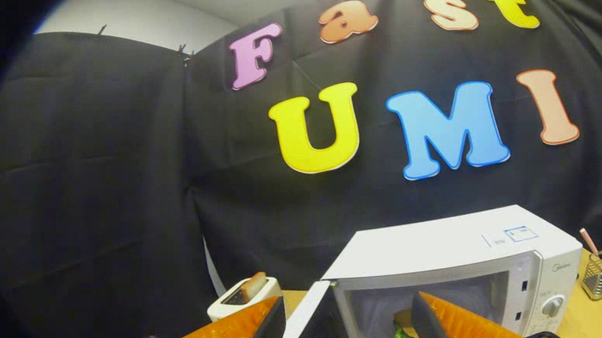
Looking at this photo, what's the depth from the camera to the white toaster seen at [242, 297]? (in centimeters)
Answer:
50cm
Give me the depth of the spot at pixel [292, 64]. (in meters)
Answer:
0.91m
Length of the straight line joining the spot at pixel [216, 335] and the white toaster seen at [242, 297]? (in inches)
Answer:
19in
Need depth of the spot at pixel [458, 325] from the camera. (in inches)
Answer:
3in
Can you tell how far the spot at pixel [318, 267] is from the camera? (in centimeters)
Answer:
83cm
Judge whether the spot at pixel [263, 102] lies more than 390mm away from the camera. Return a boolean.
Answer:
true
